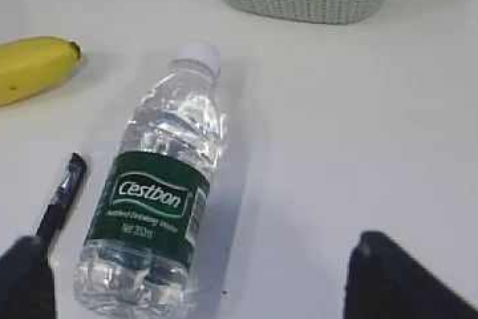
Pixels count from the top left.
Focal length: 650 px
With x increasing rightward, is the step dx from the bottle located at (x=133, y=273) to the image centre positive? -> Yes
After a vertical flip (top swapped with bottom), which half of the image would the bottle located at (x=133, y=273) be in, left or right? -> Left
